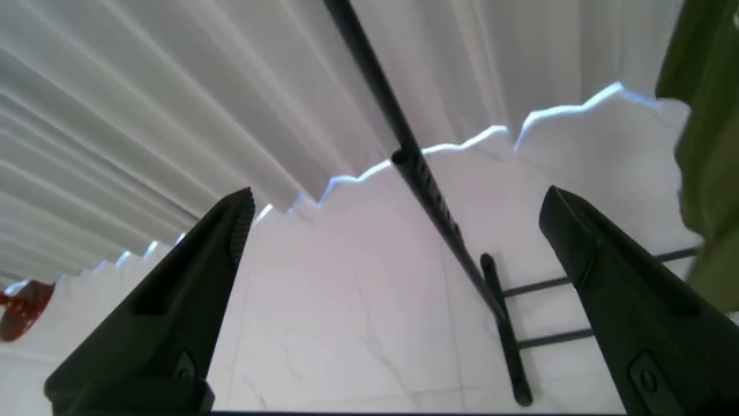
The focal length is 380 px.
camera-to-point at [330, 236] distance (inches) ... 56.3
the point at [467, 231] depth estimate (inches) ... 46.6
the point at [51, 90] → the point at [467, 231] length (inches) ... 53.0
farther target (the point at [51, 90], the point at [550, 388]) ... point at [51, 90]
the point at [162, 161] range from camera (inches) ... 53.8
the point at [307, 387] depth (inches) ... 45.2
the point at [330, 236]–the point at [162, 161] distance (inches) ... 26.7
